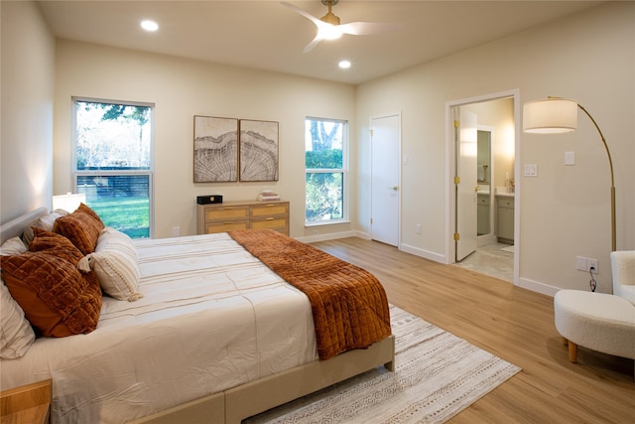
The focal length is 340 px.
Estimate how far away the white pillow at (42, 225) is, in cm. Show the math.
Endpoints: (21, 239), (67, 211)
True span ≈ 31.8 cm
Span in pixels = sqrt((67 - 21)^2 + (239 - 211)^2) = 54 px
Distance from the camera = focal length * true span / span in pixels = 340 * 31.8 / 54 = 200.2 cm
